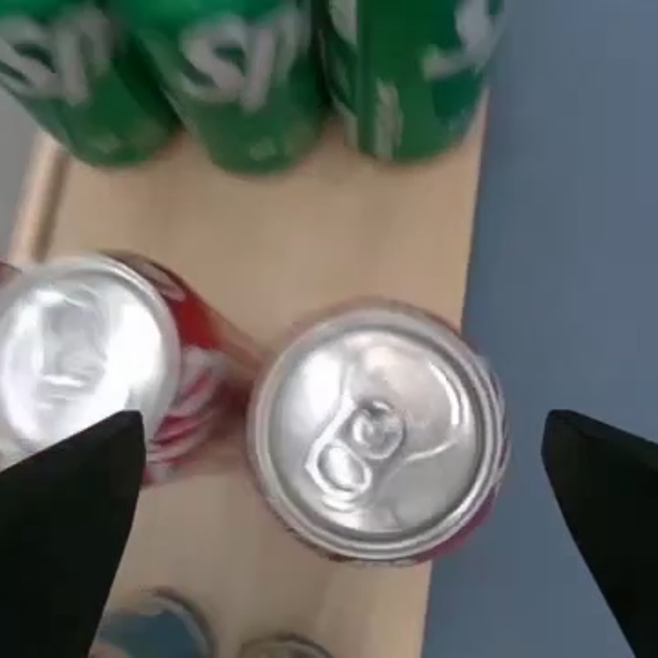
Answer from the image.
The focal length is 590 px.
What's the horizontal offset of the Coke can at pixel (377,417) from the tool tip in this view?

0.7 centimetres to the right

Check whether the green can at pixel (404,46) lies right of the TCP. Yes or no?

yes

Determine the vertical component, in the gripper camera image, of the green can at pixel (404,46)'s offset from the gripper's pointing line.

7.7 centimetres up

